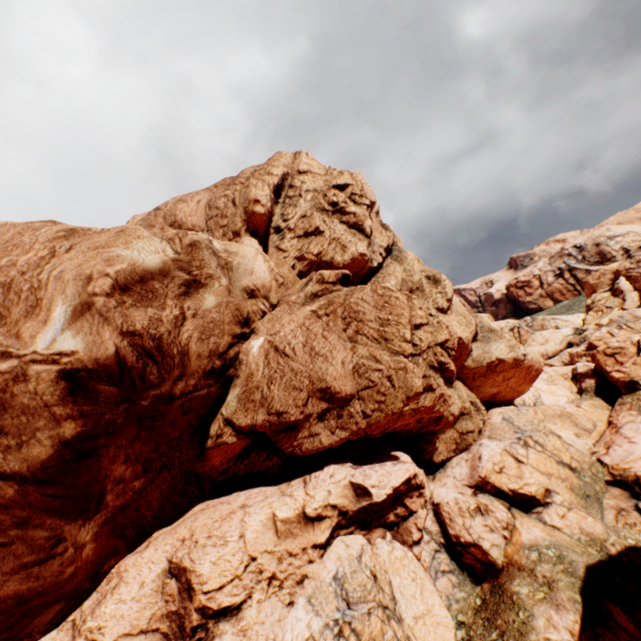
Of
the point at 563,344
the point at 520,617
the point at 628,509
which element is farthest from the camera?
the point at 563,344

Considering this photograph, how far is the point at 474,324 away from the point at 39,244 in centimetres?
2400

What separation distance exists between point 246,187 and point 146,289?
1231 cm

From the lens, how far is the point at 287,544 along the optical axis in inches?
554

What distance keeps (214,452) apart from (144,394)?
5.84 m

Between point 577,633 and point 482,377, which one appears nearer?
point 577,633

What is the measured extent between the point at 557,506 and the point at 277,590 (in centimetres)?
1520

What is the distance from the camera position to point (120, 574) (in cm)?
1273

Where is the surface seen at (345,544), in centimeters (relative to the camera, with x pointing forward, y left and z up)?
(1541, -118, -1076)

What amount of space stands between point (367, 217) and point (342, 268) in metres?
4.41

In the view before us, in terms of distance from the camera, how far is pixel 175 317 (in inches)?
533

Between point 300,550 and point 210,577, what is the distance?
4.02m

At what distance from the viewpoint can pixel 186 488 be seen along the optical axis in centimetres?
1686

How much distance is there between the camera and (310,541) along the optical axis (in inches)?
572

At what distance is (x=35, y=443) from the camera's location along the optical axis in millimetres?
9570

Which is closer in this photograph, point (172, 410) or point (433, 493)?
point (172, 410)

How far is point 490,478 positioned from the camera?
18.5 m

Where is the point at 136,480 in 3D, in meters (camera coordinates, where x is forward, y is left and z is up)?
(13.20, 7.57, -6.58)

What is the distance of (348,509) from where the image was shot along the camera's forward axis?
51.8 ft

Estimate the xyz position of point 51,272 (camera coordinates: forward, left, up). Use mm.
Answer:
(10531, 8836, 1563)

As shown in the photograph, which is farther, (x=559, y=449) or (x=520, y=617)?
(x=559, y=449)

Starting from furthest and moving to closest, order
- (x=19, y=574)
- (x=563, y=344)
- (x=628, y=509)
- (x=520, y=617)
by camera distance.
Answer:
(x=563, y=344), (x=628, y=509), (x=520, y=617), (x=19, y=574)

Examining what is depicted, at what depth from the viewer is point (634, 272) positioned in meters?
36.3
